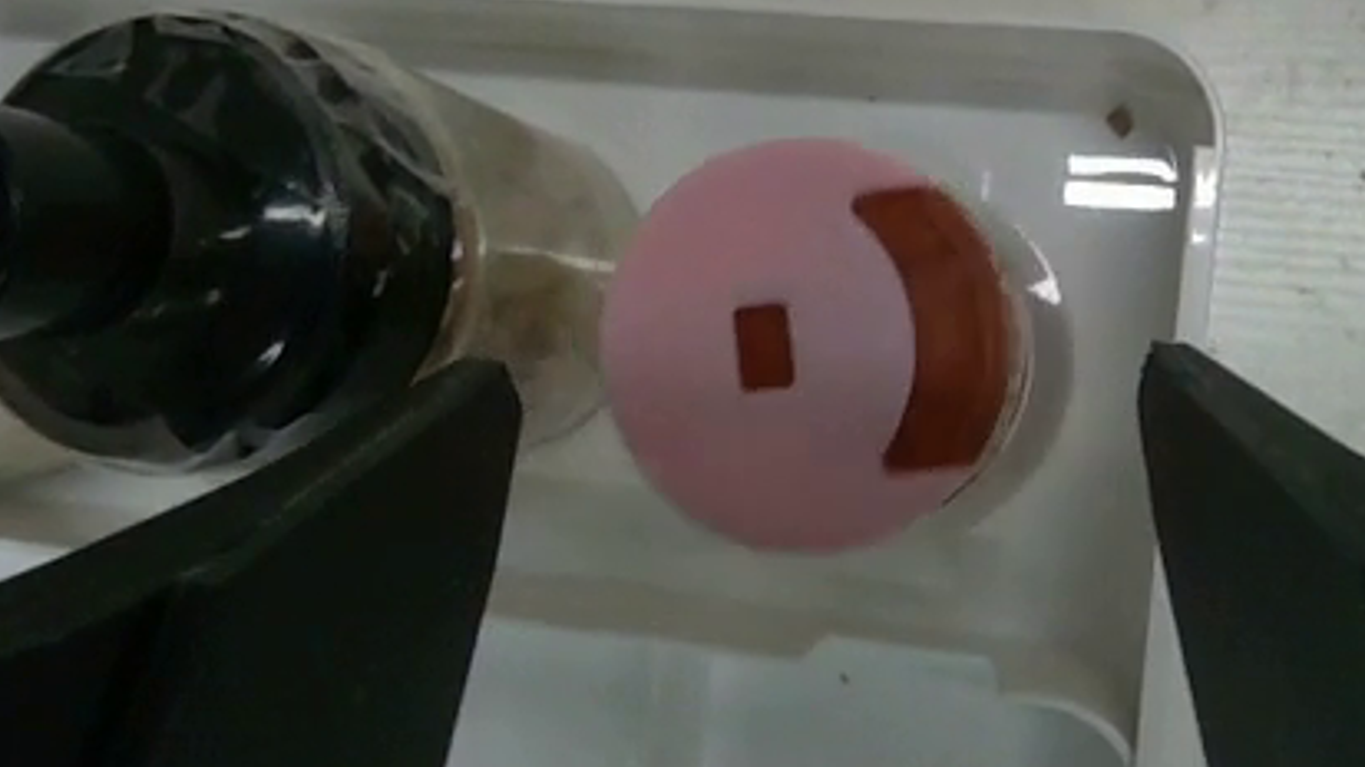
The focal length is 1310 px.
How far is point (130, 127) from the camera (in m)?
0.150
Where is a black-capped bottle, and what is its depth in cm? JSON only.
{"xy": [137, 249], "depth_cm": 13.9}
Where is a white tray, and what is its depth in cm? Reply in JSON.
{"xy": [1171, 117], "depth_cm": 23.3}
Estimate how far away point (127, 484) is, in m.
0.255
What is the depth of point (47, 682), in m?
0.067
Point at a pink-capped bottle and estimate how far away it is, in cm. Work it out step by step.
Pixel: (811, 338)
Endpoints: (599, 345), (1016, 345)
Apparent size = 1016 - 599 = 417 px
Physical size ≈ 4.7 cm
Depth = focal length · physical size / apparent size = 1310 · 4.7 / 417 = 14.8 cm
